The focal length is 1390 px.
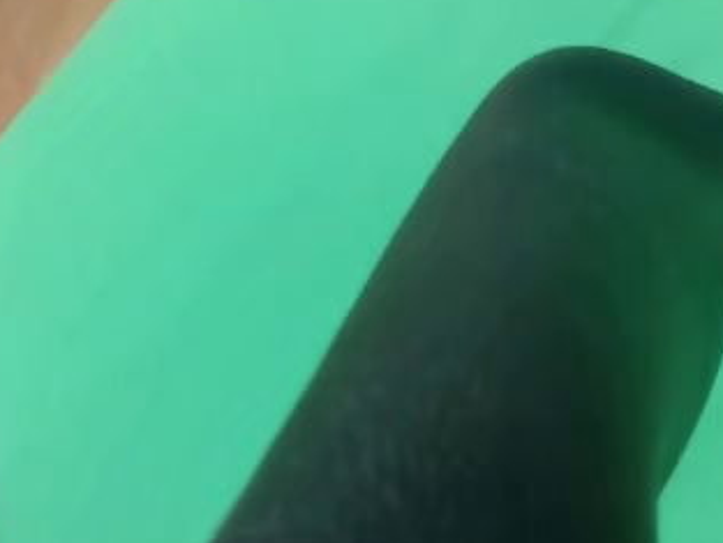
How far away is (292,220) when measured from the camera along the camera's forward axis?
0.497 meters

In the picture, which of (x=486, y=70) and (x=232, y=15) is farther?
(x=232, y=15)

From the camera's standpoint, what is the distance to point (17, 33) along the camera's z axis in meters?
2.696

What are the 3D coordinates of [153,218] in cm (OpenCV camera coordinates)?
(-8.3, -2.1, 55.6)

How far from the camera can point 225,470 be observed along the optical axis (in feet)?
1.487

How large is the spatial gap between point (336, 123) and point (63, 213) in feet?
0.513

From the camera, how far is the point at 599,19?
0.446 meters

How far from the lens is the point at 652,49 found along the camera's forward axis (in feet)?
1.394

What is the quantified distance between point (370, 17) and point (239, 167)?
7.5 centimetres

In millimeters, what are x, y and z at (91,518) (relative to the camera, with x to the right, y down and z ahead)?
(-96, 88, 488)

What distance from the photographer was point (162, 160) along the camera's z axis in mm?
573

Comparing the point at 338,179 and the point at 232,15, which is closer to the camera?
the point at 338,179

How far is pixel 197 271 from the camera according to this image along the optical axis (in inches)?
20.41

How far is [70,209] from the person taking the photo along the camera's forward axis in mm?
603

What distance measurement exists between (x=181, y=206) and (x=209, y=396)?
0.324 feet

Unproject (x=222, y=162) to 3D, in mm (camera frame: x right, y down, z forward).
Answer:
(-54, -42, 544)

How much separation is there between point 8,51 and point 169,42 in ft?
7.107

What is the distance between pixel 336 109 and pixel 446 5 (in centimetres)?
5.4

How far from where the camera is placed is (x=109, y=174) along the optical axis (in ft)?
1.953

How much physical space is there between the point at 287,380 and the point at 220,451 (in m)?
0.033
